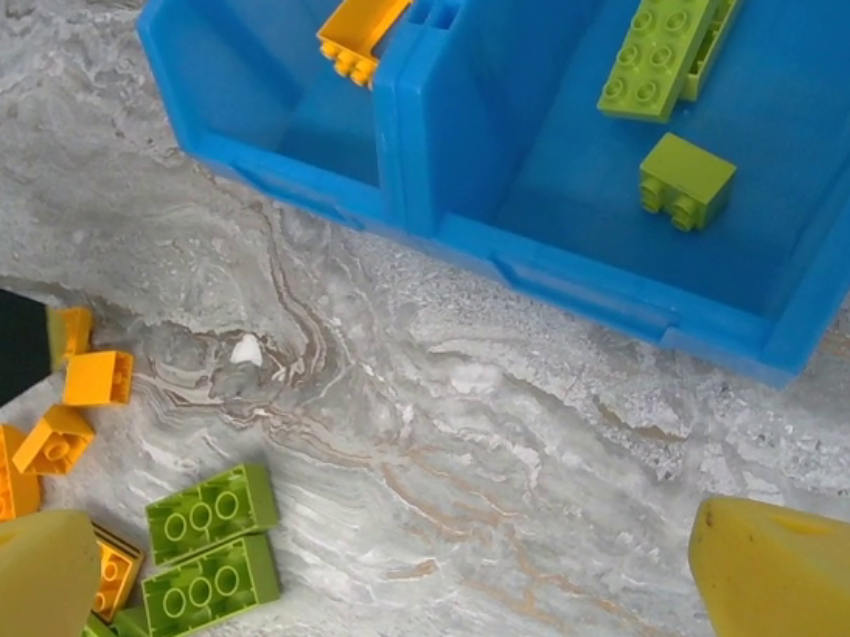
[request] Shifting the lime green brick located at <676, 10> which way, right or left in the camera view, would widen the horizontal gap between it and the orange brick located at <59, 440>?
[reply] right
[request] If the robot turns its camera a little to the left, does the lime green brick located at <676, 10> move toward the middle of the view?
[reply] no
